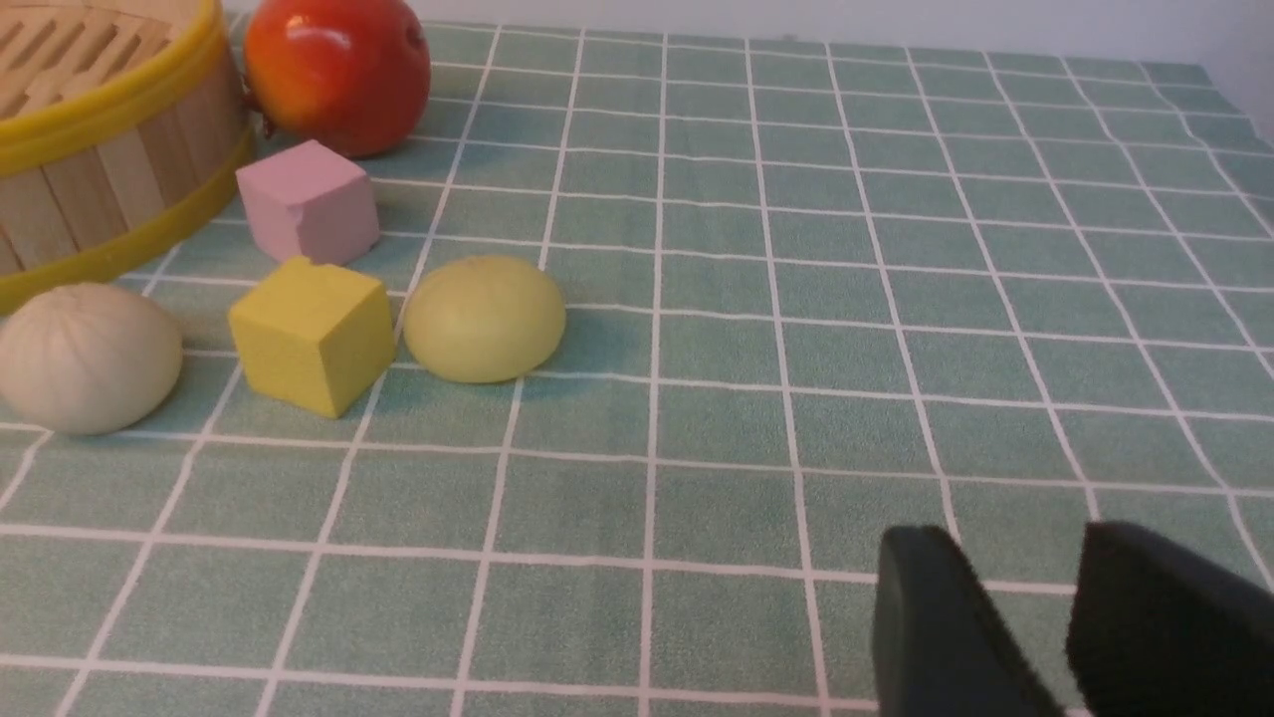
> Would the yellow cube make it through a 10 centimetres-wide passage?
Yes.
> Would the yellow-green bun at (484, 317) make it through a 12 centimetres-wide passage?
Yes.
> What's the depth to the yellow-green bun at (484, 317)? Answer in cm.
Depth: 30.1 centimetres.
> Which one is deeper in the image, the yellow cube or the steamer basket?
The steamer basket lies farther out.
